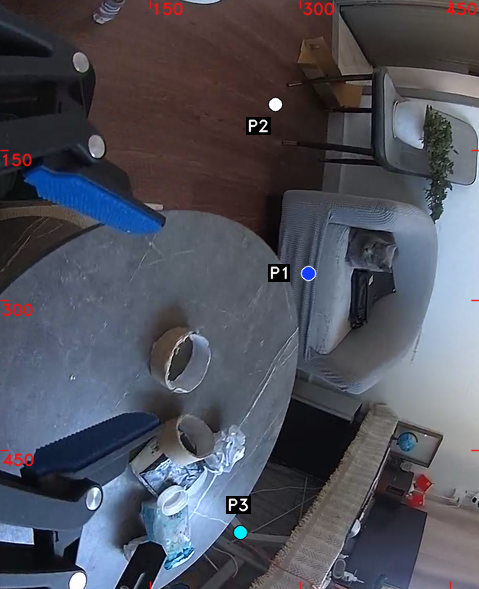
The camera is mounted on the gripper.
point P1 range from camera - 1.10 metres
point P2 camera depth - 1.14 metres
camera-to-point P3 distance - 1.06 metres
